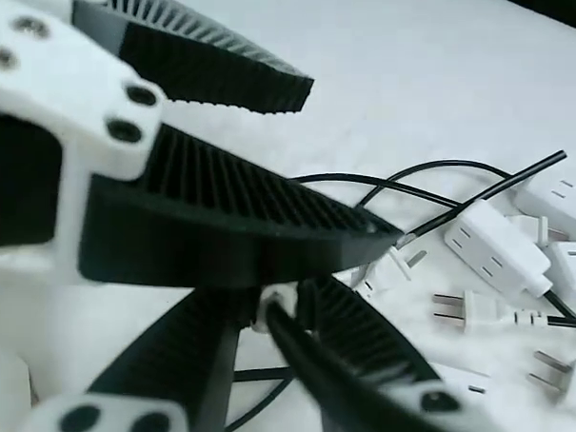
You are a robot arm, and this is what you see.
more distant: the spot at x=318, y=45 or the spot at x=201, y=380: The spot at x=318, y=45.
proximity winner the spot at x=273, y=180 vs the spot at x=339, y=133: The spot at x=273, y=180.
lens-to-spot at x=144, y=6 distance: 10.8 cm.
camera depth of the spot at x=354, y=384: 7.9 cm.
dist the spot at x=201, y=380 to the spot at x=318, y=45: 36.6 cm.
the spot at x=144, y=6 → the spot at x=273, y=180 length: 5.7 cm.
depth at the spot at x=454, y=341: 22.5 cm.
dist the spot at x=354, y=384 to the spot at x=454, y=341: 16.7 cm.
